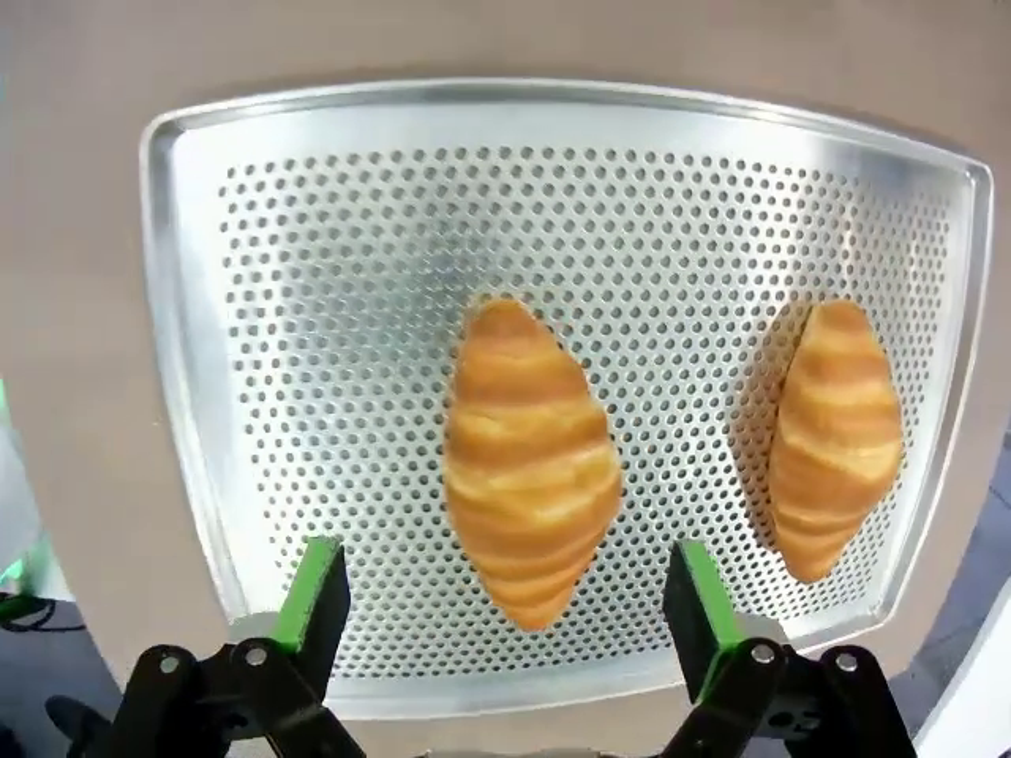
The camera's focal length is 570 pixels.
Do you know how wide the croissant at (531, 469) is (millimeters)? Roughly is fine. Answer in JSON.
Answer:
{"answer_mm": 65}
How far would I have to move to get from the croissant at (531, 469) to the perforated metal tray at (327, 225) in a straight line (millimeters)? Roughly is fine. Answer in JSON.
Answer:
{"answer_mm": 117}
Depth of the perforated metal tray from the viewer (millimeters)? Roughly is fine. Answer in JSON.
Answer:
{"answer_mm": 201}
